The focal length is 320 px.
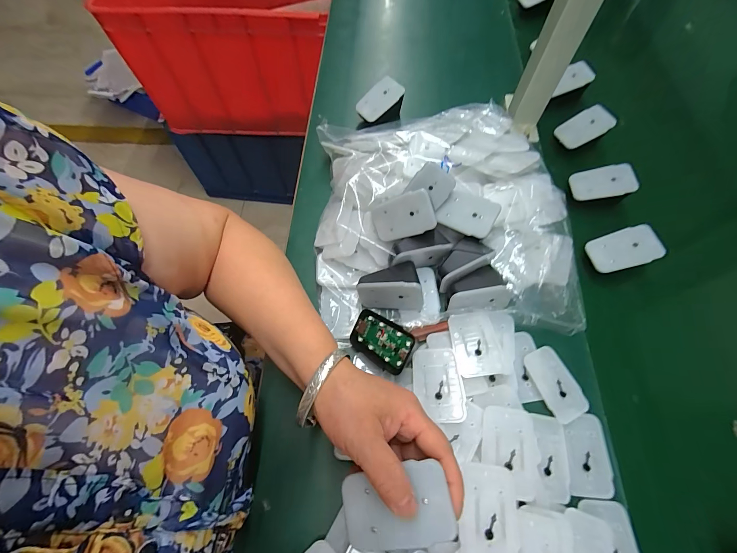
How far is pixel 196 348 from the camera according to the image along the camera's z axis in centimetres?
23.1

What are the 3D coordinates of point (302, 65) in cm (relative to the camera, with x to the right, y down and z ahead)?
(-16.8, -54.3, 83.1)

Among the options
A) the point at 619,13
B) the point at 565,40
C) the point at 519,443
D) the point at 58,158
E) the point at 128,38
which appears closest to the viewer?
the point at 58,158

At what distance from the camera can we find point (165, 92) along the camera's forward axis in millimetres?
904

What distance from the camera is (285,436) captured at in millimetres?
349

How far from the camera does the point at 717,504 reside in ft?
1.034

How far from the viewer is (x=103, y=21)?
29.40 inches

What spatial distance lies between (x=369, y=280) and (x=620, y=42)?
134.7cm

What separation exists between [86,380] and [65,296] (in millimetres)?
45

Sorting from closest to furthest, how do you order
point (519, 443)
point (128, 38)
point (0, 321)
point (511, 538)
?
point (0, 321) → point (511, 538) → point (519, 443) → point (128, 38)

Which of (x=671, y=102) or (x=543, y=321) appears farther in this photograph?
(x=671, y=102)

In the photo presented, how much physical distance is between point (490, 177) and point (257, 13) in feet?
2.231

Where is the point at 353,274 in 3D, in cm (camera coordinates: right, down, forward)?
(-1.7, -0.2, 37.6)

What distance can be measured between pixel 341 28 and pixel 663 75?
1.142m

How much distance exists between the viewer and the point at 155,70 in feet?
2.774

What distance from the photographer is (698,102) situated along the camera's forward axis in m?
1.049

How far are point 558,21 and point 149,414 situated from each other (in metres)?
0.538

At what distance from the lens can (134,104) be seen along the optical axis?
4.789 ft

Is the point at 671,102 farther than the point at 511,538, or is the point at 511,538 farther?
the point at 671,102

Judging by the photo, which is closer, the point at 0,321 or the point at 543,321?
the point at 0,321

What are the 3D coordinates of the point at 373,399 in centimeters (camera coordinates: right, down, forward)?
(0.4, 8.3, 22.0)

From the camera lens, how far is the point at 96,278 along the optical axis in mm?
181

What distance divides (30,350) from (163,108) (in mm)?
1055
